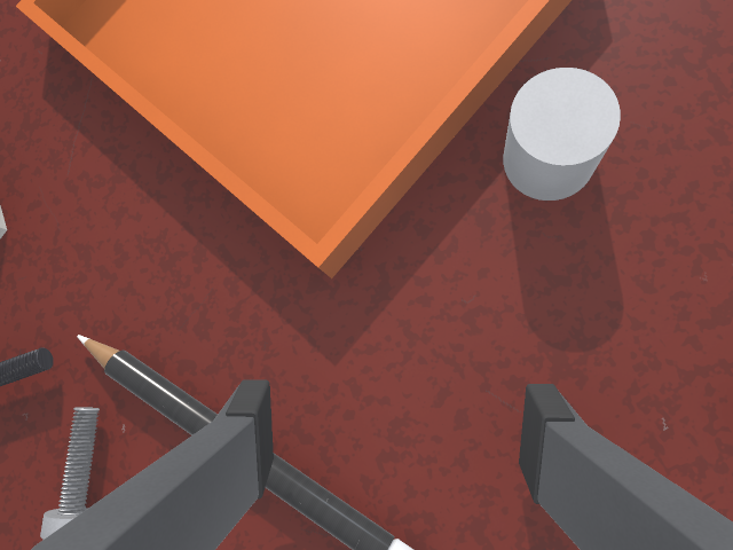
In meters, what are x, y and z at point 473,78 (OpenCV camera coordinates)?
(0.033, -0.060, 0.173)

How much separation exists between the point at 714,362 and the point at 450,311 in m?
0.076

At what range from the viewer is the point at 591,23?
0.189m

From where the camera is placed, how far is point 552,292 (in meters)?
0.174

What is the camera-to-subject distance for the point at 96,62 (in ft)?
0.649

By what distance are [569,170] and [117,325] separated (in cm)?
15.6

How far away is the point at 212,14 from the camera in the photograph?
21.1 cm

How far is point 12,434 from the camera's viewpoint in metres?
0.195

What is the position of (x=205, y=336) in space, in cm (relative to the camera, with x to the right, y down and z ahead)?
(-5.4, 2.1, 19.0)

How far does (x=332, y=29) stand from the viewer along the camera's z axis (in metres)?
0.201

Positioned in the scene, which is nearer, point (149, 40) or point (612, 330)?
point (612, 330)

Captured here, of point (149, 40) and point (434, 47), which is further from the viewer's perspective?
point (149, 40)

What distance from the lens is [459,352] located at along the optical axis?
17.5cm

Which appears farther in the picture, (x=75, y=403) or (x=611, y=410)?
(x=75, y=403)

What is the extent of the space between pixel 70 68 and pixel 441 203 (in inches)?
6.15

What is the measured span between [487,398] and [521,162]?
2.78 inches

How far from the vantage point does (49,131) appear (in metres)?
0.217
